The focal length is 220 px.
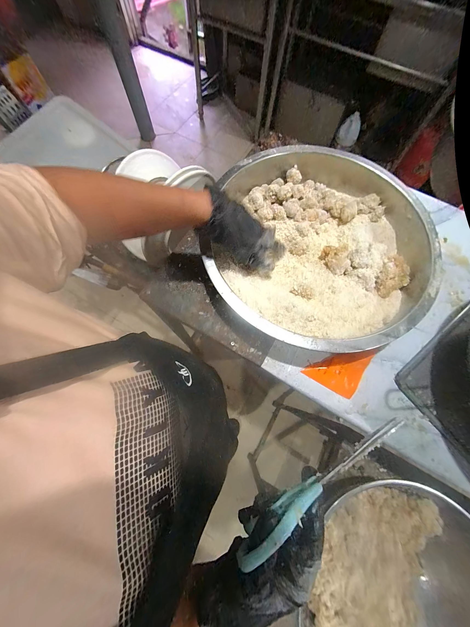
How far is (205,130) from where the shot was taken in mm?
1958

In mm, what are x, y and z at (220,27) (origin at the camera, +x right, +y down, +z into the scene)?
(-113, -2171, 1643)

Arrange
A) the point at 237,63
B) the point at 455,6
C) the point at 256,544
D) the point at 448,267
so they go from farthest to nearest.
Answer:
the point at 237,63, the point at 455,6, the point at 448,267, the point at 256,544

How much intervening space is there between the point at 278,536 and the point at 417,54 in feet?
7.580

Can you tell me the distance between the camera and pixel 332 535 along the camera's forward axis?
35.6cm

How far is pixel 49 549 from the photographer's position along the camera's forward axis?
0.122 meters

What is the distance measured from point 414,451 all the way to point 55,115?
1104 mm

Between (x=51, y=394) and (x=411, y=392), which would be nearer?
(x=51, y=394)

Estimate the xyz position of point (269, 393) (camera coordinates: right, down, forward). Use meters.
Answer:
(0.187, 0.435, 1.171)

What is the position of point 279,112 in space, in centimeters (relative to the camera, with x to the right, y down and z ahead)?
(36.3, -163.5, 176.4)

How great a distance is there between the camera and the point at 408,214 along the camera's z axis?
380 mm

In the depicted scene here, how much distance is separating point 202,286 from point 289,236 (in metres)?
0.195

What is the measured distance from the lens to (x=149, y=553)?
0.539ft

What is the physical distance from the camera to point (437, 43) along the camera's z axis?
1246 millimetres

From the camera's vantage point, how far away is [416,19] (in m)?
1.162

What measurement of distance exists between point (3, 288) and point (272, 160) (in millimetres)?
441

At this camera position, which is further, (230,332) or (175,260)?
(175,260)

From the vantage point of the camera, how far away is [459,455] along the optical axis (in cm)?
32.0

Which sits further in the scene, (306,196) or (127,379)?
(306,196)

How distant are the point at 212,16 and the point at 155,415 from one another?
271.3 centimetres

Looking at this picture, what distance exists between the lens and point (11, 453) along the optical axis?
118mm

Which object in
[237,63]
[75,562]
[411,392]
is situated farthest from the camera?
[237,63]

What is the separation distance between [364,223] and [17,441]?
538 millimetres
